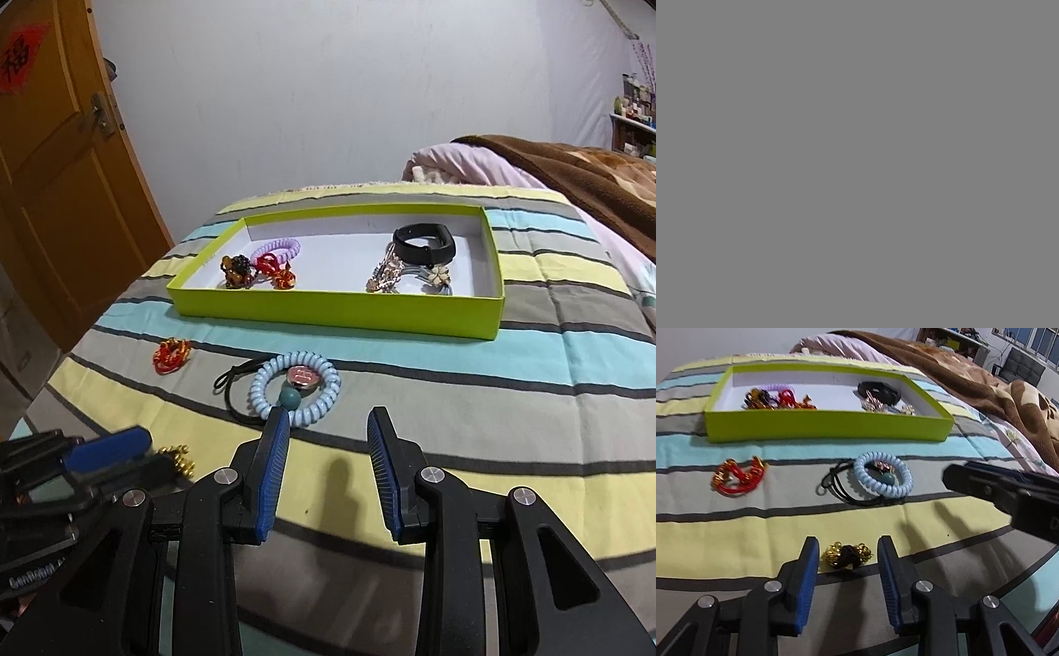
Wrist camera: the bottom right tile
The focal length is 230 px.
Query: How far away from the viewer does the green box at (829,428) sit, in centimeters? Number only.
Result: 21.0
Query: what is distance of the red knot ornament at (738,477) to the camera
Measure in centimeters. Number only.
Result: 15.3
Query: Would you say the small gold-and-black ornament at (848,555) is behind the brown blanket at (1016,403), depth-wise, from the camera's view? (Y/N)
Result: N
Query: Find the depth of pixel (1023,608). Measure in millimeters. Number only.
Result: 129
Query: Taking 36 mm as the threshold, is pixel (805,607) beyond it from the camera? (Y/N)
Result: Y
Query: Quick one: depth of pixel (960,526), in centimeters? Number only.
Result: 18.0
